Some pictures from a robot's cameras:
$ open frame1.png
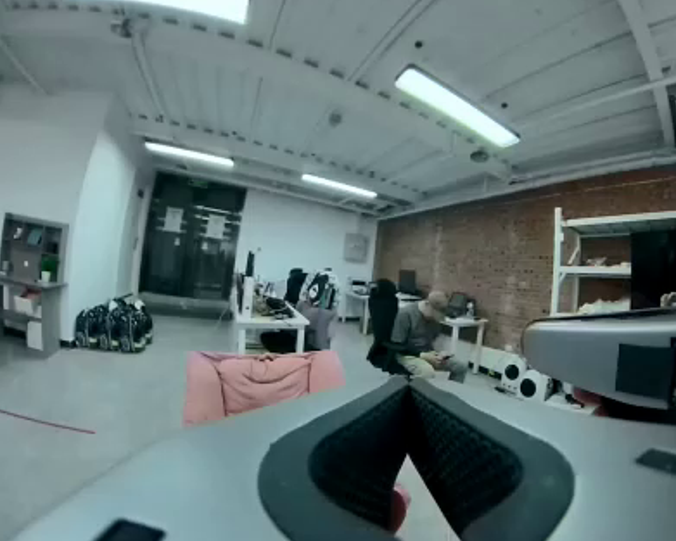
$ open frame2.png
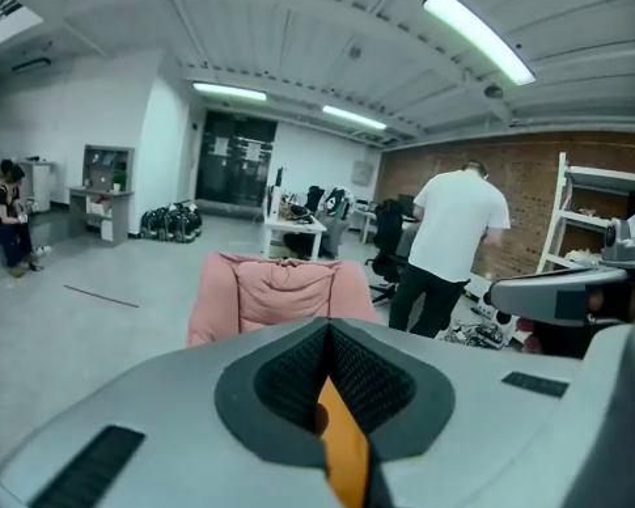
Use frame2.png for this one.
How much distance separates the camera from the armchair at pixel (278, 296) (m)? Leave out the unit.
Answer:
0.71
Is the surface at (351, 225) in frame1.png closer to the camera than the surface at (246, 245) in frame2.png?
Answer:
No.
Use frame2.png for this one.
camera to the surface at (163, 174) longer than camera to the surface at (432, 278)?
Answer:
Yes.
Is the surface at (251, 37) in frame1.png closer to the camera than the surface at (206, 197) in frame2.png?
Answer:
Yes.
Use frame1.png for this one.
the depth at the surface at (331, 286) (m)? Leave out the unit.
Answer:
2.62
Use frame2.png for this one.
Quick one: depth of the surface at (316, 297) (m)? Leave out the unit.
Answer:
0.76
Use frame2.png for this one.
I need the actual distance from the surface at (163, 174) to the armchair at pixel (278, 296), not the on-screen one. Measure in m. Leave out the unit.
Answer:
3.48
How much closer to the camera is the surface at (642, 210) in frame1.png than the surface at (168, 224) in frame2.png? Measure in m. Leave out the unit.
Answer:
1.15
